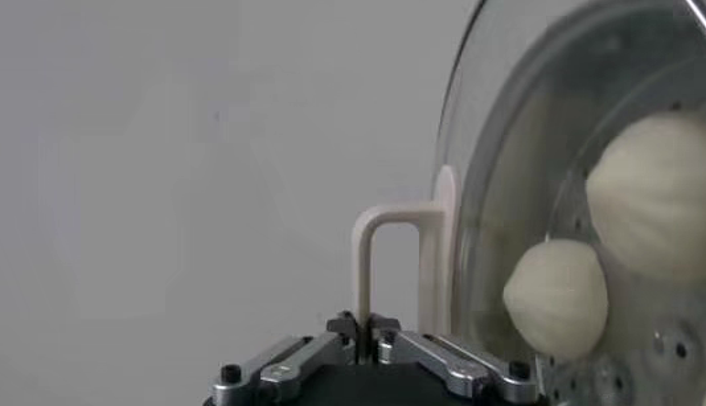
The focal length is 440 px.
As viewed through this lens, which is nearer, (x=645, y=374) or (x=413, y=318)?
(x=645, y=374)

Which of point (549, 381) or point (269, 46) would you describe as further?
point (269, 46)

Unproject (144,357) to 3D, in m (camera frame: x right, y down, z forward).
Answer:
(-0.250, 0.185, 0.503)

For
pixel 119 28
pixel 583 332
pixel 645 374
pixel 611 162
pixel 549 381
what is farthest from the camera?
pixel 119 28

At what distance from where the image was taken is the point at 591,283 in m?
0.26

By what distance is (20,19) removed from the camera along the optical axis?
1.577 feet

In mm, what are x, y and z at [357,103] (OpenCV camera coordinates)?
(5, -112, 500)

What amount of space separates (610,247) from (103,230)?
503 mm

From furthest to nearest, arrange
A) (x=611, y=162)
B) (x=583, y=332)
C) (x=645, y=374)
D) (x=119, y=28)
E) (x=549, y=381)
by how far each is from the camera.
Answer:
1. (x=119, y=28)
2. (x=549, y=381)
3. (x=583, y=332)
4. (x=645, y=374)
5. (x=611, y=162)

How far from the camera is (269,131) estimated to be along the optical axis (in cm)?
49.5

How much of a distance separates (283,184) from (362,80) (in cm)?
14.9

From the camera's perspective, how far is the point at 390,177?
1.660ft

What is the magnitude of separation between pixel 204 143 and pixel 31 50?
0.731 feet

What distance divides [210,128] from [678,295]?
44.3cm

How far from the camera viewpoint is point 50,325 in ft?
1.64

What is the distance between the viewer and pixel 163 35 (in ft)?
1.59

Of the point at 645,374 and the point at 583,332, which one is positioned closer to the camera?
the point at 645,374

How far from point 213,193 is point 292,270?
0.13m

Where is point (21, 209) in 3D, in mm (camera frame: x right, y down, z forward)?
(-388, 8, 491)

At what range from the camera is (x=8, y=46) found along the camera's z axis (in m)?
0.48

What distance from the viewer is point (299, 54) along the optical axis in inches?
19.42

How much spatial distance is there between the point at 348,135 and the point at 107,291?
1.109 ft

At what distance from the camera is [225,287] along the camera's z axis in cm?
50.2
